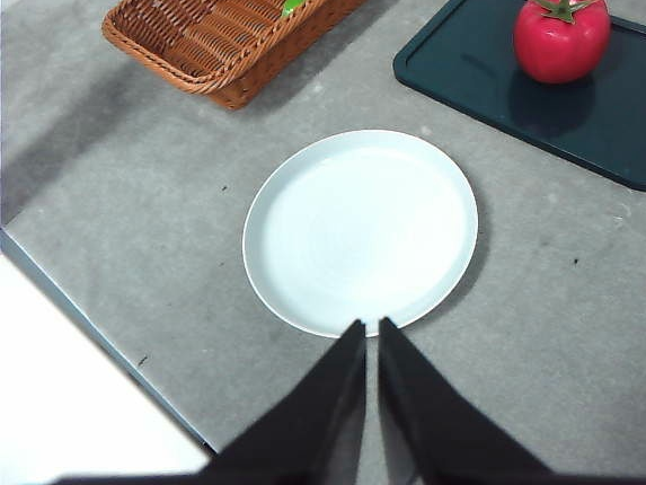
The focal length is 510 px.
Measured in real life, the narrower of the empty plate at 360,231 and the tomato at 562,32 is the tomato.
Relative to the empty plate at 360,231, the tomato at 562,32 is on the right in the image.
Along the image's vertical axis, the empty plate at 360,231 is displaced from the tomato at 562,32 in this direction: down.
